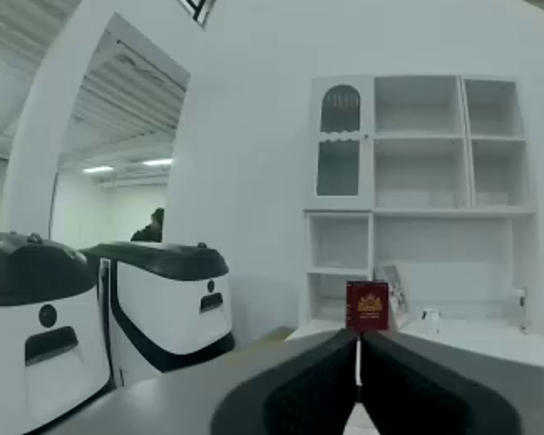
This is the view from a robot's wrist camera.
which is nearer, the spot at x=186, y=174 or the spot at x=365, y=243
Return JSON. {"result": "spot at x=365, y=243"}
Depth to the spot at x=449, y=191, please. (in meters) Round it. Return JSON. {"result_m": 1.0}
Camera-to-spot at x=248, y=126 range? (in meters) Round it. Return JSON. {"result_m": 1.7}
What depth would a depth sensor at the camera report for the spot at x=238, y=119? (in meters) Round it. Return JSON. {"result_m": 1.7}
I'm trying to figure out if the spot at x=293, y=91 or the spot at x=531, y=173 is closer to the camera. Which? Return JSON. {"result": "spot at x=531, y=173"}
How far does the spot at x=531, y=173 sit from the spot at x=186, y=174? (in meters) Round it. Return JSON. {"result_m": 2.1}
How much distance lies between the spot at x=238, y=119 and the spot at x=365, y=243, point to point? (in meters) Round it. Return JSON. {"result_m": 1.2}
